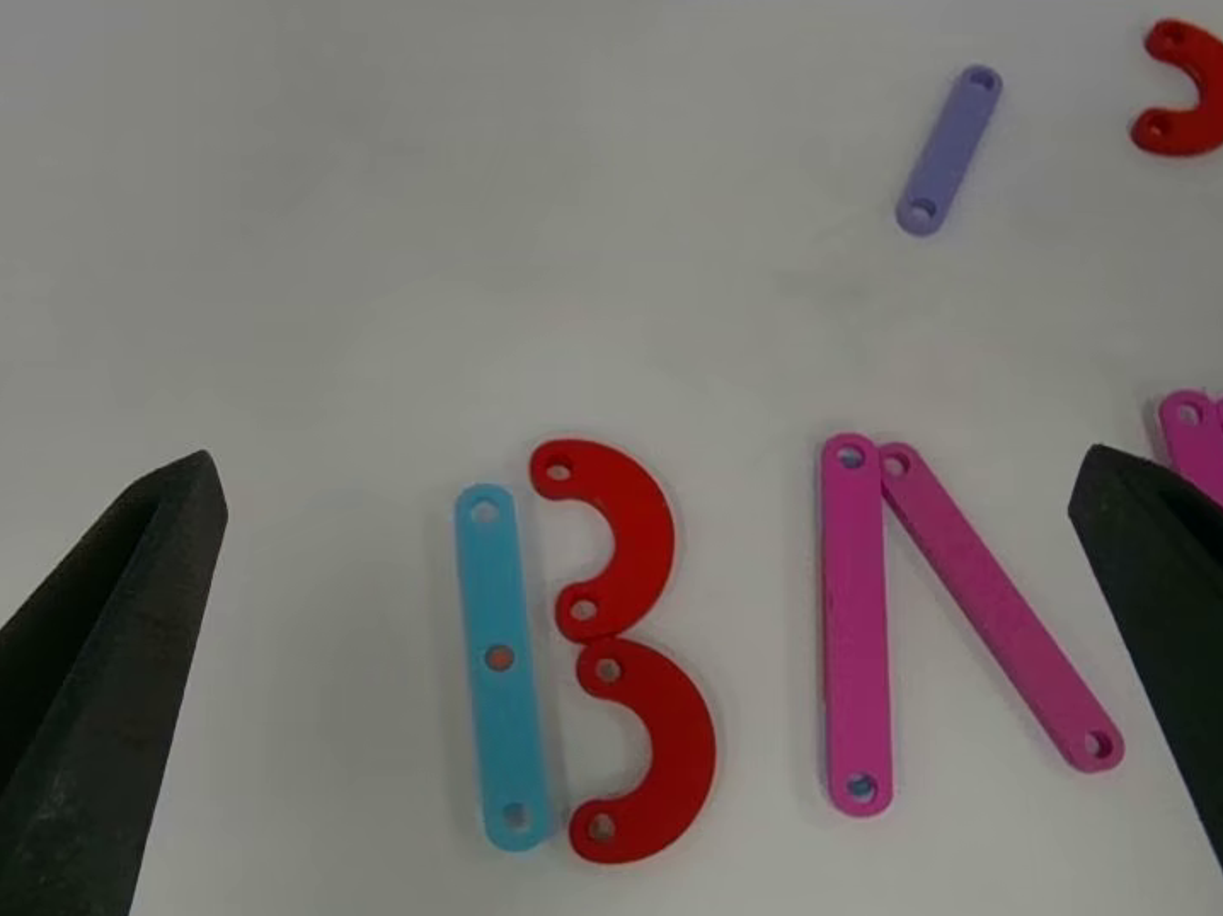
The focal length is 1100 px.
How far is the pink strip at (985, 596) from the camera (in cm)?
36.2
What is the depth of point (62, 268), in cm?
41.7
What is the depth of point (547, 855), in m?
0.34
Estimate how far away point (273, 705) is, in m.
0.36
